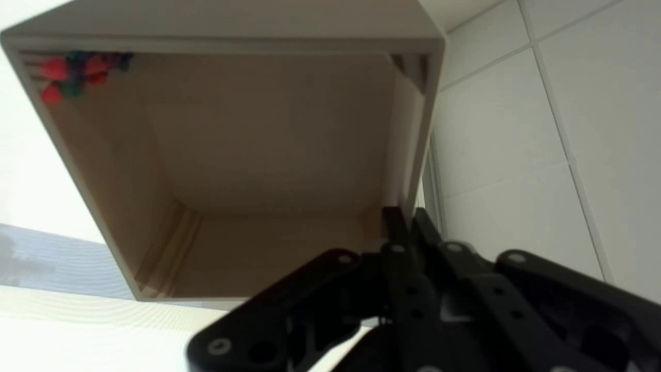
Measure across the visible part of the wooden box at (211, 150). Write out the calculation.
Actual size ~ 13.2 cm
Edges: (58, 150), (426, 150)
Apparent size = 426 - 58 = 368 px
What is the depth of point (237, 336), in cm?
8.7
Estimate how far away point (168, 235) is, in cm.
21.3
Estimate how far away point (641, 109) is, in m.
1.294
